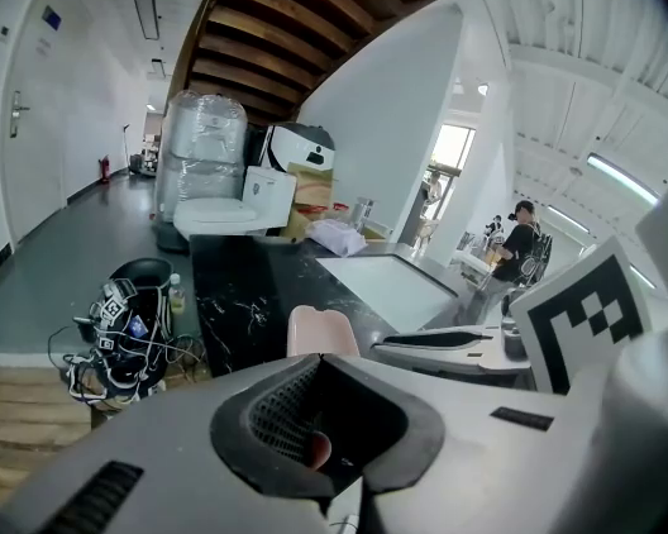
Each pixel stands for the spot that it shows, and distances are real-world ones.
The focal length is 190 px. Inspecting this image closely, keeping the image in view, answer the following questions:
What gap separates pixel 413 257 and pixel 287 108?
2381 mm

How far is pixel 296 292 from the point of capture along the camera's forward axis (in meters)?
0.327

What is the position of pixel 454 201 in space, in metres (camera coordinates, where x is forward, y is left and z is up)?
(1.711, -1.224, 0.646)

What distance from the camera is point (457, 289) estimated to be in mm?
664

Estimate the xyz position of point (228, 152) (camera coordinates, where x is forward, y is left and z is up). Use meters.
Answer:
(1.043, 0.695, 0.764)

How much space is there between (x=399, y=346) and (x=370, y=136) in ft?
5.299

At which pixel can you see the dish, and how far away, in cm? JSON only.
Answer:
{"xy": [321, 332], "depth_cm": 25.0}

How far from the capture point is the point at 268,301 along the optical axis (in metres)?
0.282

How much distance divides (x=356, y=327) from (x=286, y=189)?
101.9cm

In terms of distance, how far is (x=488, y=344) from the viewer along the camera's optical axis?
0.115m

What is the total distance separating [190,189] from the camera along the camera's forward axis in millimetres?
987

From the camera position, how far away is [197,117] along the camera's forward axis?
0.796m

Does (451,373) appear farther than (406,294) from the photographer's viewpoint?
No

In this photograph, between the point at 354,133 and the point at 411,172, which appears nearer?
the point at 411,172

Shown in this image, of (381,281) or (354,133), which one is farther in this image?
(354,133)

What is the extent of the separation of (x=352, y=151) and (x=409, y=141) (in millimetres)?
492

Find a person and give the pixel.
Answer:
(520, 246)

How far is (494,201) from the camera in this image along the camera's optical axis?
11.455 ft

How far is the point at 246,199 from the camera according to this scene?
3.765 ft
